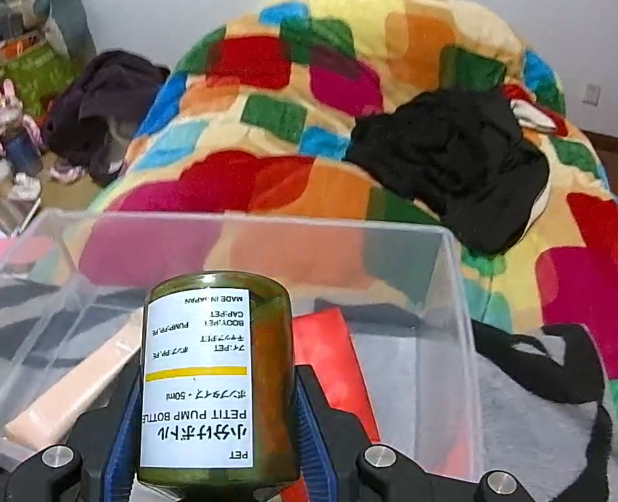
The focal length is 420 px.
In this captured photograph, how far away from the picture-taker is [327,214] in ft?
1.44

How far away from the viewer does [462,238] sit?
50.1 centimetres

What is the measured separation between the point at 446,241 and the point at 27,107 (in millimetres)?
1666

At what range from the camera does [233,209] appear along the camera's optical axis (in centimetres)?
44.9

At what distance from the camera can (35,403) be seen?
0.19 metres

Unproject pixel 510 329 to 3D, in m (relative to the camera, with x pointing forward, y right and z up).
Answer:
(0.414, 0.224, -0.079)

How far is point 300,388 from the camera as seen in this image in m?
0.10

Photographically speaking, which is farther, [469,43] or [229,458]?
[469,43]

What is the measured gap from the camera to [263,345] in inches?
3.78

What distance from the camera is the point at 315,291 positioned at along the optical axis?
9.82 inches

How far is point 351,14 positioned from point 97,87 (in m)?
0.58

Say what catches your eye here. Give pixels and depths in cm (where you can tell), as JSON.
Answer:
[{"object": "green pump bottle", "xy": [217, 381], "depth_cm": 8.7}, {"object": "clear bin", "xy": [459, 300]}]

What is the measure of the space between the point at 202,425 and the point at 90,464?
0.083 feet

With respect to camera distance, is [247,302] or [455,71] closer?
[247,302]

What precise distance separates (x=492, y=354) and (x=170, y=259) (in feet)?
0.67

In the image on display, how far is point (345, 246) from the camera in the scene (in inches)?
8.95

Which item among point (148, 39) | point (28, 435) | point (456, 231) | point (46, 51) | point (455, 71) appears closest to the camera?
point (28, 435)

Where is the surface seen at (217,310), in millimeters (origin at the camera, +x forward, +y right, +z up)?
(95, -21, -14)
